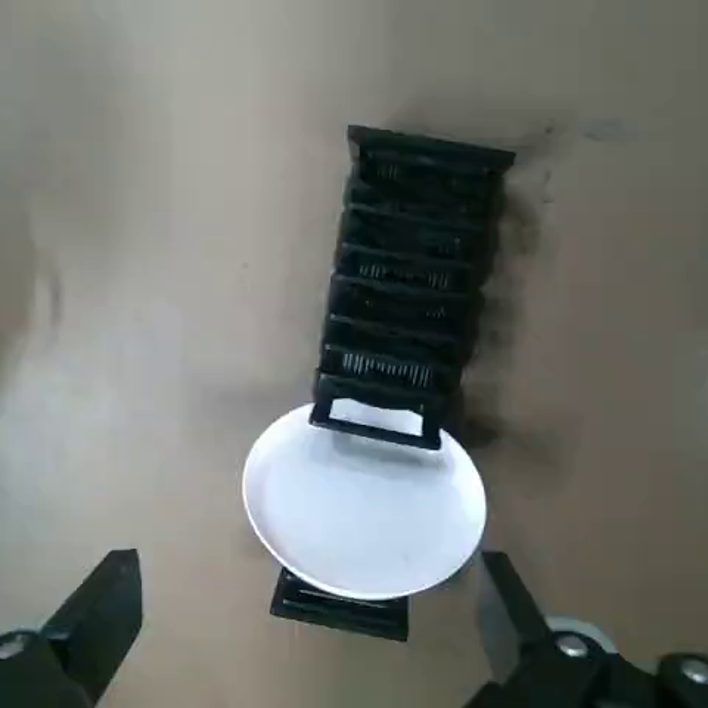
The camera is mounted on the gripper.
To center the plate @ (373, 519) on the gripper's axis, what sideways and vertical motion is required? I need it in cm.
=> Go 3.0 cm to the right and 10.4 cm down.
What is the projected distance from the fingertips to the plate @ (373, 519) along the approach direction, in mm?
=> 274 mm.
